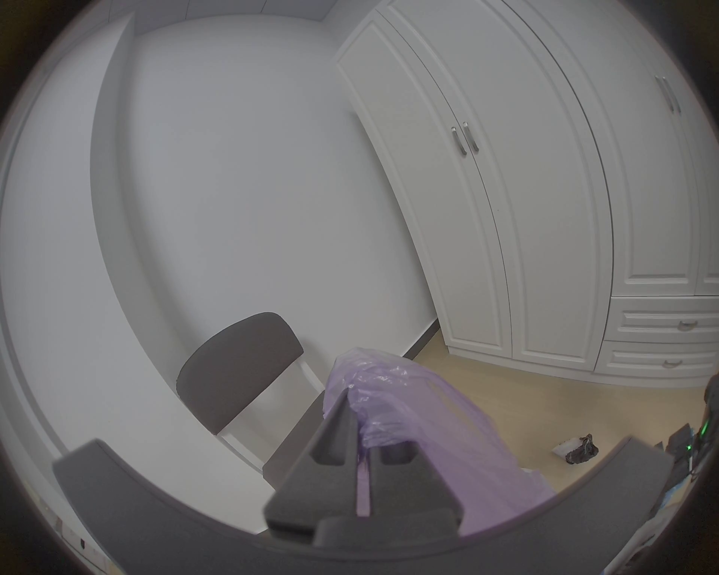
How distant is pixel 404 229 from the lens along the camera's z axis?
118.6 centimetres

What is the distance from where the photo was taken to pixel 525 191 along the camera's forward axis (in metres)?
0.46

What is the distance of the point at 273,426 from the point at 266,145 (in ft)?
4.17

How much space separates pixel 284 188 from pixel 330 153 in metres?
0.35

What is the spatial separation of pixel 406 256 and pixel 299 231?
26.93 inches

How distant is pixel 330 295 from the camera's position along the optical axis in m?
0.91

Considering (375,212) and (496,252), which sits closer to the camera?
(496,252)

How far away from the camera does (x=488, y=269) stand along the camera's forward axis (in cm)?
69.0

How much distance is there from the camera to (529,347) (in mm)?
666

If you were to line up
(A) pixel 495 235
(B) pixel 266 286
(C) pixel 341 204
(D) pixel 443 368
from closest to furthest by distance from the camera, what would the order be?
1. (A) pixel 495 235
2. (B) pixel 266 286
3. (C) pixel 341 204
4. (D) pixel 443 368

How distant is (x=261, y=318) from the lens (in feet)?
1.86

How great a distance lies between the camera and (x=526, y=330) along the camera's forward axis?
655 mm

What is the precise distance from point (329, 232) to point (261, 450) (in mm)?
1075

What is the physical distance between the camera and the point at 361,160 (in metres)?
1.01

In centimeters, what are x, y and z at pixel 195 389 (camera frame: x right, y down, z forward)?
(-39.4, 24.5, 35.2)

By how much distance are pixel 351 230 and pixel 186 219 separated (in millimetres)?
739

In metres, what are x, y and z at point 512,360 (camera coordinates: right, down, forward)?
(0.775, 0.359, 0.773)

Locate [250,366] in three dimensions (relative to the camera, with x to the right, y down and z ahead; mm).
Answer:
(-302, 220, 485)

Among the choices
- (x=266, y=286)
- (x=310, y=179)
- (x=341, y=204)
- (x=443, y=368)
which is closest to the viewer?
(x=266, y=286)

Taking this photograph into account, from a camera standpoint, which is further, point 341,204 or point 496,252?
point 341,204

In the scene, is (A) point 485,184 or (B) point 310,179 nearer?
(A) point 485,184

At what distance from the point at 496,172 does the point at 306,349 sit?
1006mm

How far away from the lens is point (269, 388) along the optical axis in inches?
28.28
